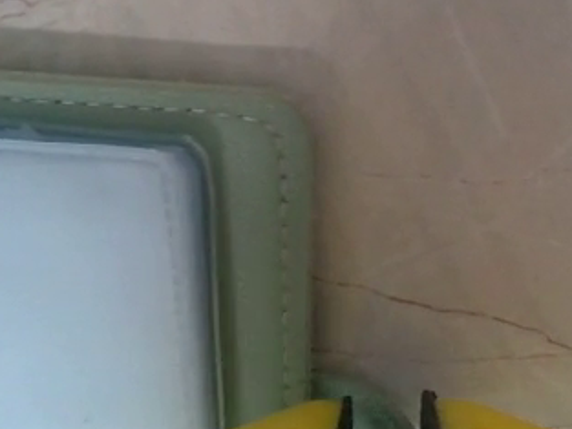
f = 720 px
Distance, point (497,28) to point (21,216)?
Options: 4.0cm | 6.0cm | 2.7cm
6.0cm
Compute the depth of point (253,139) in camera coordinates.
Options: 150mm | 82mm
82mm
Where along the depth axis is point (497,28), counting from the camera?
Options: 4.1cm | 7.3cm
7.3cm
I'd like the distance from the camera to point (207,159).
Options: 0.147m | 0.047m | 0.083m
0.083m
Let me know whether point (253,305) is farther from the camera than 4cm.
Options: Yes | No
Yes
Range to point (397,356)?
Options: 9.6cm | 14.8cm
9.6cm
